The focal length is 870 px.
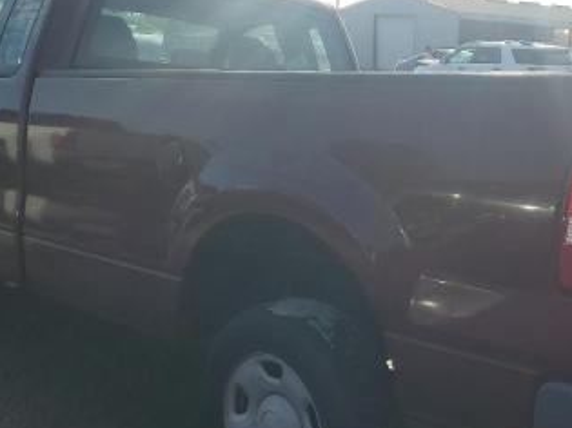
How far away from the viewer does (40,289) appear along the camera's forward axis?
13.2ft

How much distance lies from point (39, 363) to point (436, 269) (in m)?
2.89

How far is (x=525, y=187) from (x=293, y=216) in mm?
839

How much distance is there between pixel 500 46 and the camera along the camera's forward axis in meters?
21.1

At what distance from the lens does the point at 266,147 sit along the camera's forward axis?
2.83m

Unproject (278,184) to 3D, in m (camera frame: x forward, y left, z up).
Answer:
(2.75, 0.02, 0.09)

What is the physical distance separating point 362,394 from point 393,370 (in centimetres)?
12

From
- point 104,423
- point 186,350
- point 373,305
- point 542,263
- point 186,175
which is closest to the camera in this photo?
point 542,263

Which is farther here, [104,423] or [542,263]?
[104,423]

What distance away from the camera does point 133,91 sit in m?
3.39

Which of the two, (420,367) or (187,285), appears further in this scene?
(187,285)

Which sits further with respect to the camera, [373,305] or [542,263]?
[373,305]

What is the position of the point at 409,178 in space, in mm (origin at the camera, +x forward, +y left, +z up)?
(2387, -343, 98)

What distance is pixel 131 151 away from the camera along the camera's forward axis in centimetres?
337

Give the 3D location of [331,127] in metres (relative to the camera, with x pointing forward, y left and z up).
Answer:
(2.63, -0.14, 0.26)

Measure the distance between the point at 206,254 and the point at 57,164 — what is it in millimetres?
945

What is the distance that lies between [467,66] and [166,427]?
61.5 ft

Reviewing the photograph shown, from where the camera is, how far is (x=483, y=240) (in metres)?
2.20

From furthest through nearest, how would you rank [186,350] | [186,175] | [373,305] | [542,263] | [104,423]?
1. [186,350]
2. [104,423]
3. [186,175]
4. [373,305]
5. [542,263]

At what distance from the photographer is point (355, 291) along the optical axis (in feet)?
9.24

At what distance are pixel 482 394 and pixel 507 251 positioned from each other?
15.5 inches

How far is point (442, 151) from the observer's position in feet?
7.56

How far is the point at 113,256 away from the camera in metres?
3.52
